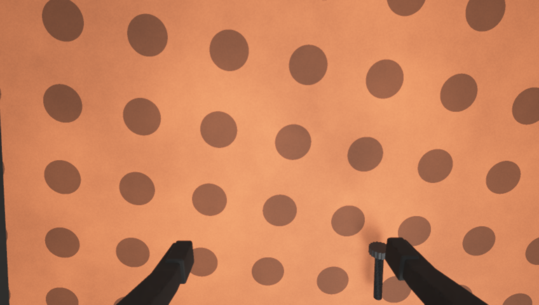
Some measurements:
- In the gripper frame, how far must I translate up or down so I'm aligned with the bolt? [centimeters]
- down by 1.5cm
- tool tip to the spot at (253,76), distance please
(a) 5.5cm (b) 8.9cm (c) 14.3cm (d) 23.1cm
- b
- Which way should I jog the tool to line it up with the bolt, left or right?
(a) left (b) right
- b
- Could you work out how far sideways the hand needs to shift to line up with the spot at (255,133)? [centimeters]
- left by 1.7cm
